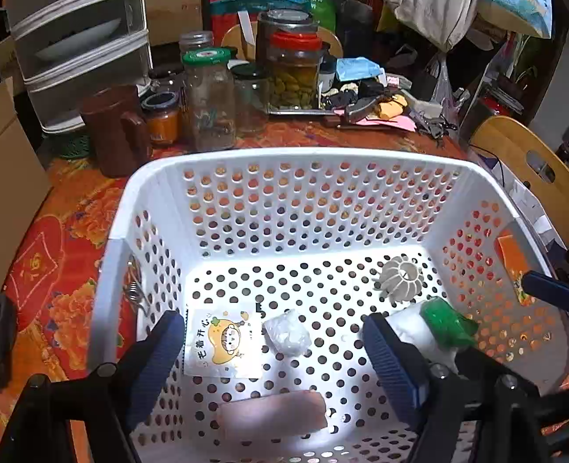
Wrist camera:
### Next, the distance between the white perforated basket seen at (303, 162) and the white ribbed ornament seen at (402, 279). Round it.
14 centimetres

### Identify the one closer to the camera: the surface at (320, 419) or the white ribbed ornament seen at (402, 279).
The surface at (320, 419)

### If you stretched a string from the blurred green packet seen at (448, 323) straight to the pink roll seen at (272, 416), how long would it be? Round it.
16 centimetres

### Work out how far the surface at (52, 239) is from the brown mug seen at (116, 129). Round it.
17 centimetres

### Judge whether the blurred green packet seen at (448, 323) lies more than 10 centimetres away from the camera. Answer yes or no.
Yes

### Compute the depth of the cartoon sachet seen at (223, 343) in camera coordinates. Round it.
20 centimetres

### Can you measure the cartoon sachet seen at (223, 343) to the surface at (309, 375)? Round it.
7 centimetres

